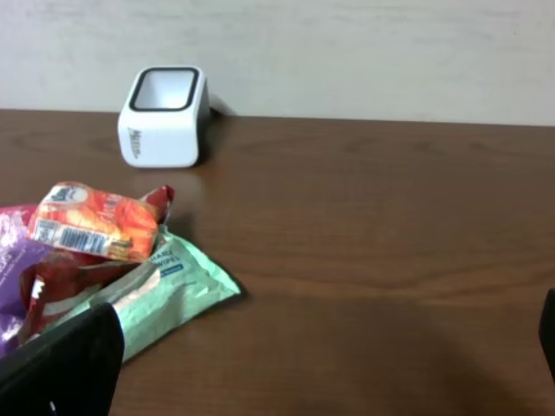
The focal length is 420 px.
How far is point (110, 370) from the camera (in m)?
0.09
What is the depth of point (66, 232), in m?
0.26
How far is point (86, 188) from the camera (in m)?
0.28
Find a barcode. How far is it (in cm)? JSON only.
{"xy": [83, 241], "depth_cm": 26.0}
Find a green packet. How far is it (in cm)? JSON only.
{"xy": [177, 285], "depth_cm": 27.5}
